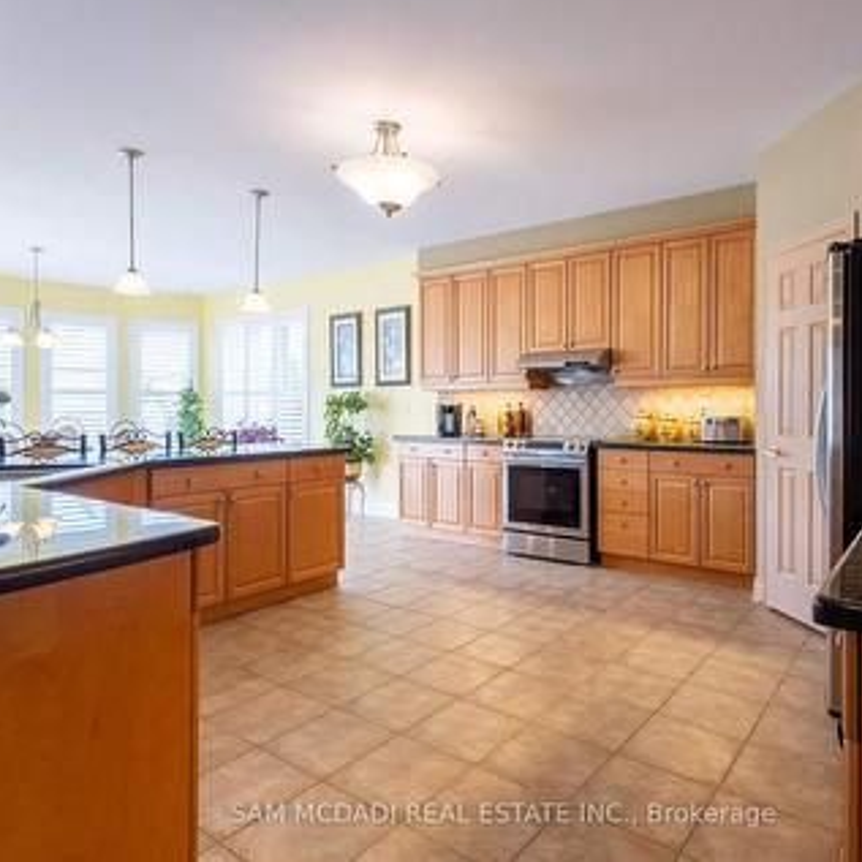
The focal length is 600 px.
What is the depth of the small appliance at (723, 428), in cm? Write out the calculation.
Endpoints: (701, 429), (750, 430)
Real size ≈ 35.0 cm
Apparent size = √((750 - 701)² + (430 - 429)²) = 49 px
Depth = focal length × real size / apparent size = 600 × 35.0 / 49 = 428.6 cm
